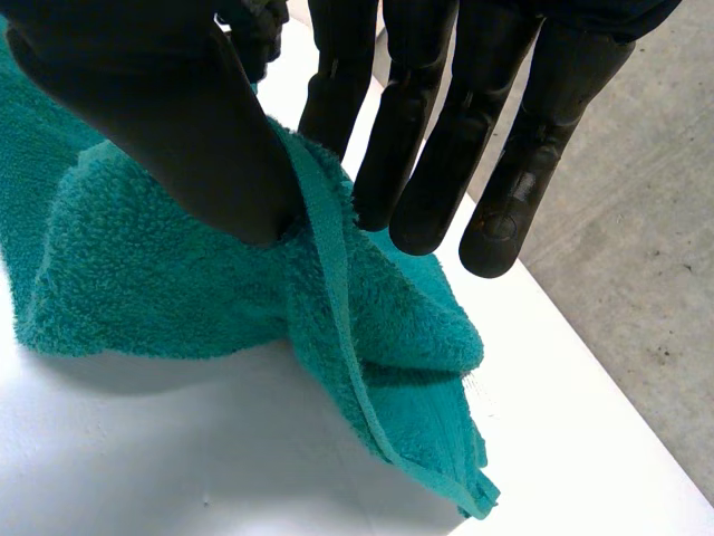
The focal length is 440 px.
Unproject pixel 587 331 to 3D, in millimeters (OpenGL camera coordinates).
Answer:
(347, -99, -648)

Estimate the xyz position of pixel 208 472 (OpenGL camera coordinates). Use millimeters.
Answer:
(-61, -88, -185)

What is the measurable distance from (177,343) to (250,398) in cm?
4.7

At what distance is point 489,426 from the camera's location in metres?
0.339

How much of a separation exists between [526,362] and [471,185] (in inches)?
15.71

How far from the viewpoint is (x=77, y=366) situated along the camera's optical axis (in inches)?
7.09

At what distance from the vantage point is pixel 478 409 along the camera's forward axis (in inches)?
13.54

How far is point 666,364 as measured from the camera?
1.914 feet

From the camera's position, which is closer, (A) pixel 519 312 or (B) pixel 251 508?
(B) pixel 251 508

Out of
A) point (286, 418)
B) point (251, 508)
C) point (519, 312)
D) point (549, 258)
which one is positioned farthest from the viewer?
point (549, 258)

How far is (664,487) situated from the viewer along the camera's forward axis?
1.577 feet

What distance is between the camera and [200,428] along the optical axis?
0.641 feet

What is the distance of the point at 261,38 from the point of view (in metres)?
0.287

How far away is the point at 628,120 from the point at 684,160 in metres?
0.094

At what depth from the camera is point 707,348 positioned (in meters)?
0.556

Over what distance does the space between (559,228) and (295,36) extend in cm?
52.9

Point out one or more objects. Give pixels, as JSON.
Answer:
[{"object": "towel", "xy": [146, 280]}]
